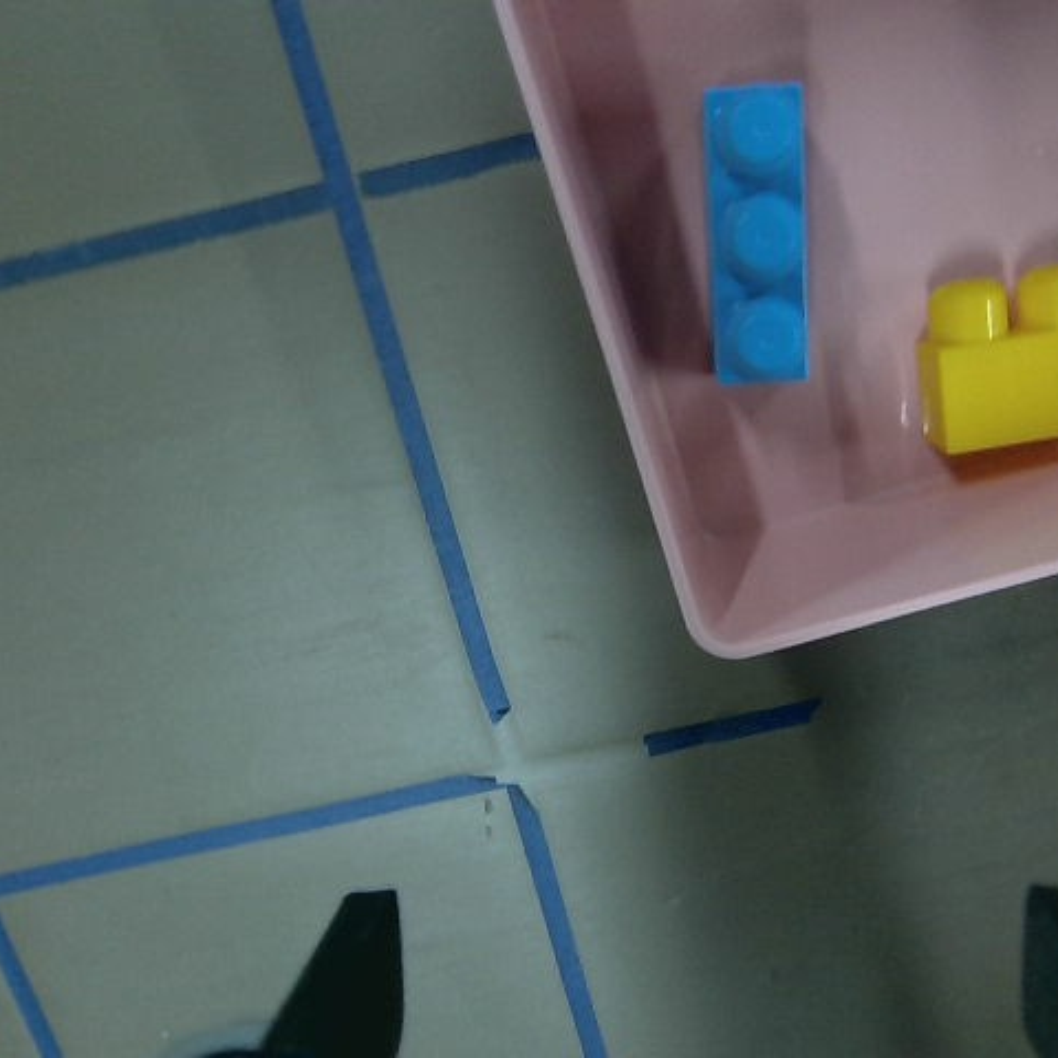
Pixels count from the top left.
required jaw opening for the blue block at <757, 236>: 30 mm
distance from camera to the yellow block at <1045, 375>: 354 mm
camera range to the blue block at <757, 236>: 315 mm
